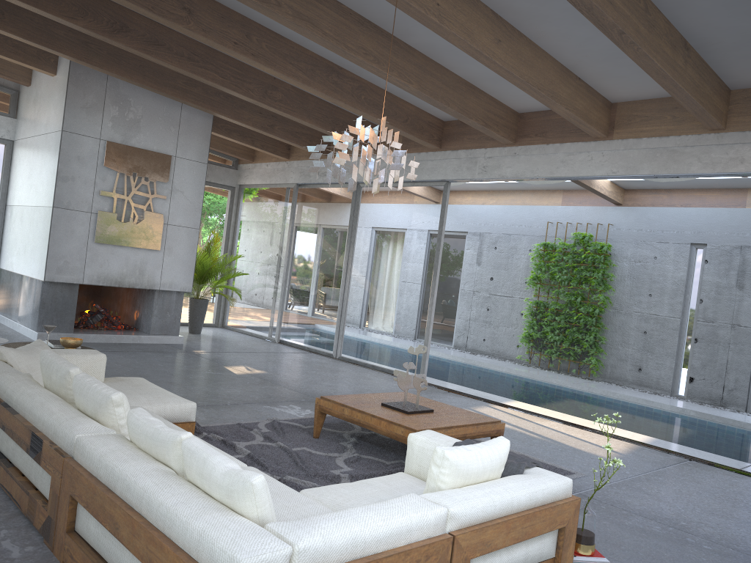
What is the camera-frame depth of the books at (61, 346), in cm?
555.1
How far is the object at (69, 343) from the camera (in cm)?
537.3
